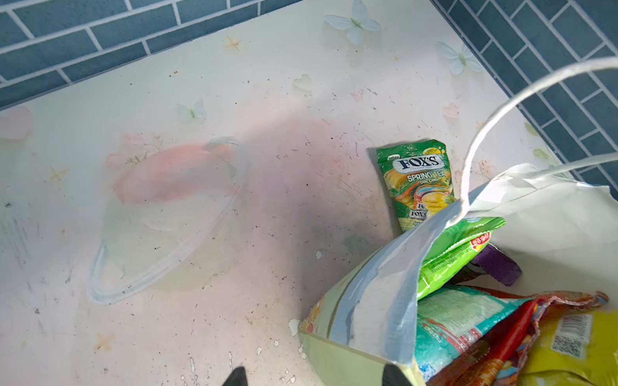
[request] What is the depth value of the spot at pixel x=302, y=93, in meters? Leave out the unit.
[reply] 0.476
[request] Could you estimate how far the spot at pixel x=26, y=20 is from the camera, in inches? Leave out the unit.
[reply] 13.8
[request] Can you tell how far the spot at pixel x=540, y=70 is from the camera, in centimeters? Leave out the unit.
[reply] 57.2
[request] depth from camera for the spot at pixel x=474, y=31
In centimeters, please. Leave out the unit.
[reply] 64.5
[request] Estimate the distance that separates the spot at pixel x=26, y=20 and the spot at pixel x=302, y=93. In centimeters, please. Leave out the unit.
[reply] 35.5
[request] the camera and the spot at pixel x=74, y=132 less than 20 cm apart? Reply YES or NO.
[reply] NO
